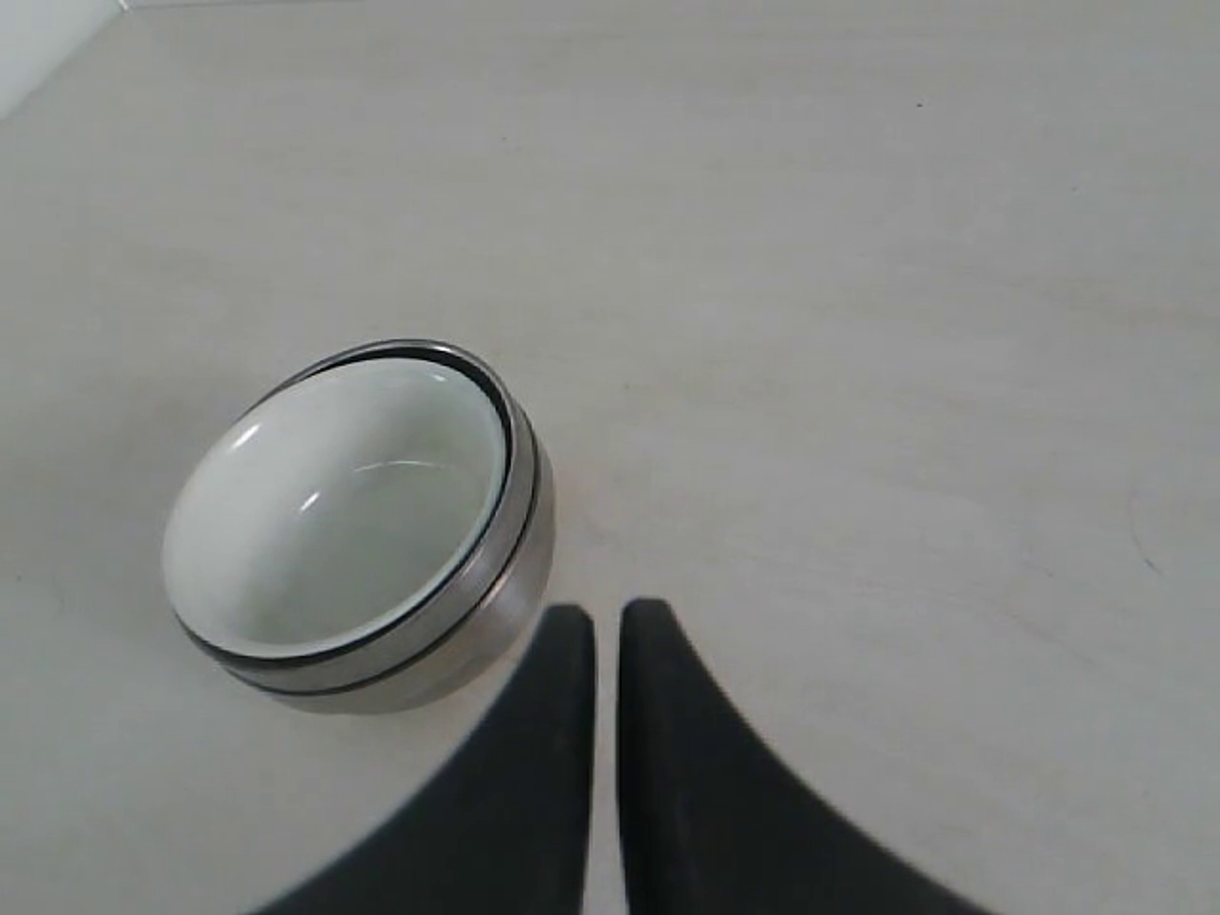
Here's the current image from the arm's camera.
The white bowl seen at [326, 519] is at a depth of 37.3 cm.
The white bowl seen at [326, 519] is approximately 13.1 cm in width.
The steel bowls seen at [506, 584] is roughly 13.0 cm across.
